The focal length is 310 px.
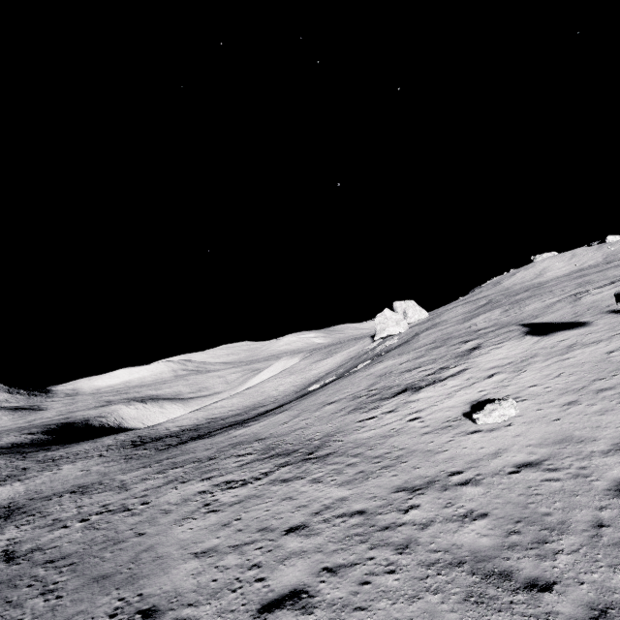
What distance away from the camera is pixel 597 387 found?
43.7ft

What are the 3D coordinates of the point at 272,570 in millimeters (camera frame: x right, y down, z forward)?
(-1163, 8109, 9664)

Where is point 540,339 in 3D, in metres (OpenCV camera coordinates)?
(15.99, 2.05, 21.55)

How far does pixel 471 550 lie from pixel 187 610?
327 inches

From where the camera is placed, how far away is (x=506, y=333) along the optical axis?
2627 centimetres

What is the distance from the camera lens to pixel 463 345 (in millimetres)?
27750

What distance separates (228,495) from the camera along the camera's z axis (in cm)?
1630

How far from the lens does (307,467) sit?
53.7 ft

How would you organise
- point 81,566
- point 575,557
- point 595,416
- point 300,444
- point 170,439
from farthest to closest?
point 170,439
point 300,444
point 81,566
point 595,416
point 575,557

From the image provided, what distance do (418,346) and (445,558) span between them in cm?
2846

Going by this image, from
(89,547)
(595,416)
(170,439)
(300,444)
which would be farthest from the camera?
(170,439)

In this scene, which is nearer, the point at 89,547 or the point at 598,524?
the point at 598,524

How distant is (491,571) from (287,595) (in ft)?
17.4

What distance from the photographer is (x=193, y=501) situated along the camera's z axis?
17016 mm

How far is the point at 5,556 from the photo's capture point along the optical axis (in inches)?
668

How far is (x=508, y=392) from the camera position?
1599 cm

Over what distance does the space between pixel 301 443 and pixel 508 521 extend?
13.6 meters

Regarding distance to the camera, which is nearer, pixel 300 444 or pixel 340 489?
pixel 340 489

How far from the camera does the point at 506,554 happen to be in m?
7.52

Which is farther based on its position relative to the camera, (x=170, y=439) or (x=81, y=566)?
(x=170, y=439)

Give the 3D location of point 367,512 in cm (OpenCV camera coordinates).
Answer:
(203, 716, 1093)

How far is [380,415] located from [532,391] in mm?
8374

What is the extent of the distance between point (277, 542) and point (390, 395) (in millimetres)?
13811
